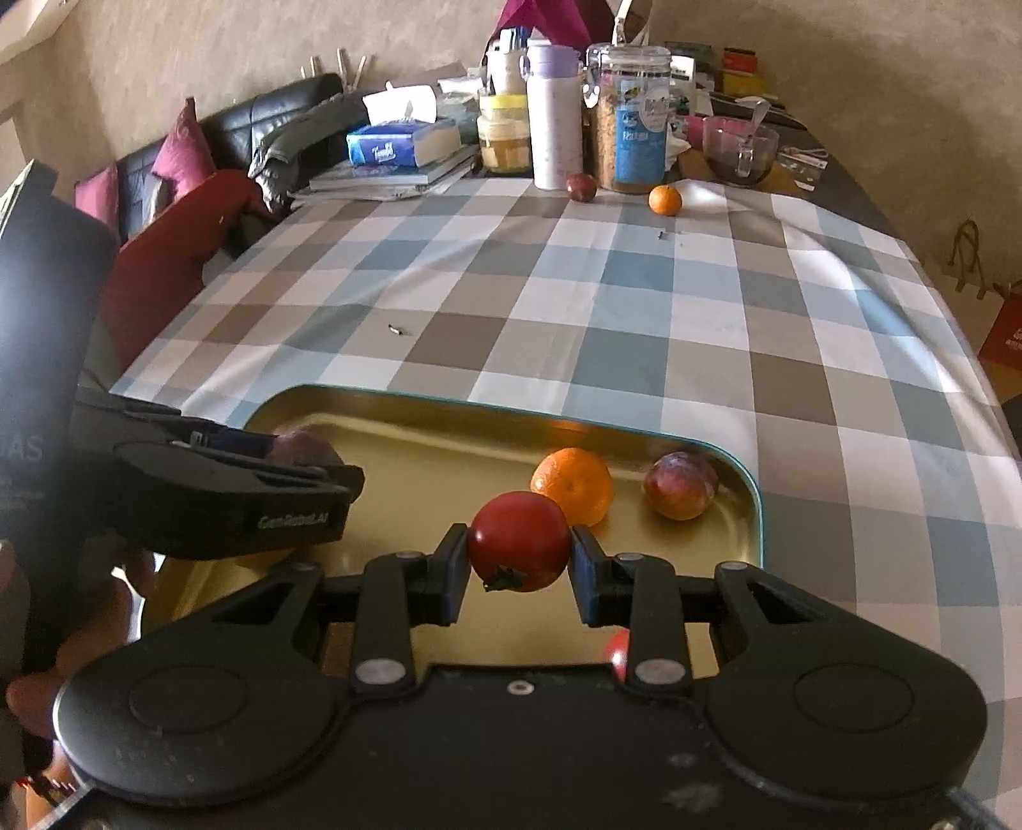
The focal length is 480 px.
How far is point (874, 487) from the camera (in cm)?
24.1
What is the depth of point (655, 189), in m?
0.481
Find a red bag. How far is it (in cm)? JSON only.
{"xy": [576, 24], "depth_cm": 72.1}
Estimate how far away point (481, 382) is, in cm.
32.8
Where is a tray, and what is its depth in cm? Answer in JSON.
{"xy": [434, 459], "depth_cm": 28.1}
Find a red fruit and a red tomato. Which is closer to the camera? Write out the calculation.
Red fruit: at (679, 488), depth: about 22.7 cm
Red tomato: at (519, 537), depth: about 12.9 cm
Compare the depths: 12.9 < 22.7
Closer: red tomato
